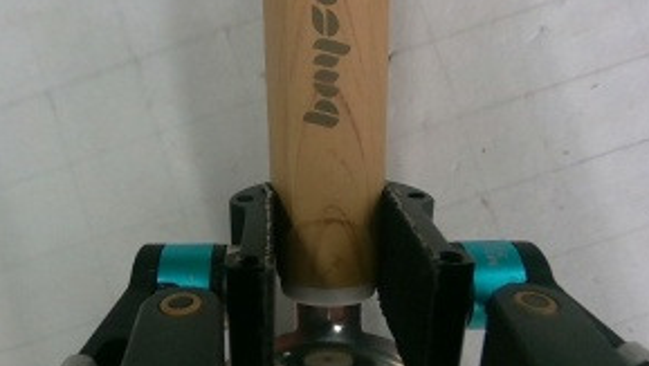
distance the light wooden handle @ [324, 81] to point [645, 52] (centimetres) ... 8.7
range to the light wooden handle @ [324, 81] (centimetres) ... 8.1
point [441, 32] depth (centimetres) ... 12.2
